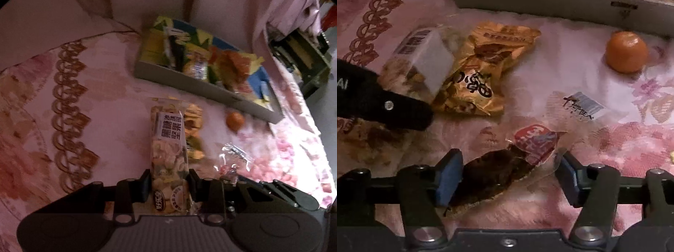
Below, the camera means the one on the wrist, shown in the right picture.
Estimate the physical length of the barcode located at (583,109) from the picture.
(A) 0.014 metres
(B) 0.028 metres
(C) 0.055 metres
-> B
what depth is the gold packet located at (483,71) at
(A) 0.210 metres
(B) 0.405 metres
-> A
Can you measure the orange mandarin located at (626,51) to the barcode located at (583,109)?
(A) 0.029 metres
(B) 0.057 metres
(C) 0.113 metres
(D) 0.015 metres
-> B
